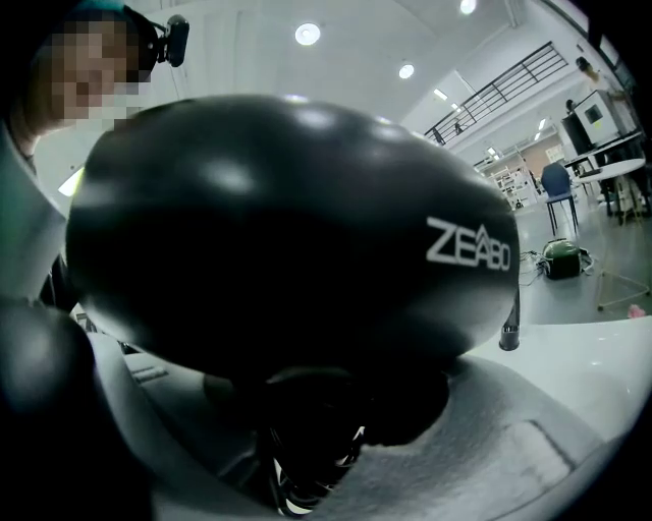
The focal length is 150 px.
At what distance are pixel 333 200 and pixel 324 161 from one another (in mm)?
17

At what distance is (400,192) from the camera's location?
0.059 meters

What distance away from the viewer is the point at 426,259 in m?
0.061

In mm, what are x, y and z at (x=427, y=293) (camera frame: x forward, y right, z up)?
(62, 46, -18)

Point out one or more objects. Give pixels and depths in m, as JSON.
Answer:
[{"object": "dryer", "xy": [285, 235], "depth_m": 0.052}]

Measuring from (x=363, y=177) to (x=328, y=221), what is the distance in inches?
0.94

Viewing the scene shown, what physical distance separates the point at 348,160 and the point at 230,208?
1.94 inches

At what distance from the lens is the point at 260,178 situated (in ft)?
0.167

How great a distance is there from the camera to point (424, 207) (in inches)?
2.40

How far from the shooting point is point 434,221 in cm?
6.2

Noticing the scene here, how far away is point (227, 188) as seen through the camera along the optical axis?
1.91 inches

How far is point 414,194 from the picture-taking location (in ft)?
0.198

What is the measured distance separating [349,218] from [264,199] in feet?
0.104

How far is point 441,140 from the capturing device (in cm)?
346.1

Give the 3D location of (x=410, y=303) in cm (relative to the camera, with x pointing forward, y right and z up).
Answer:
(6.1, 3.7, -2.1)
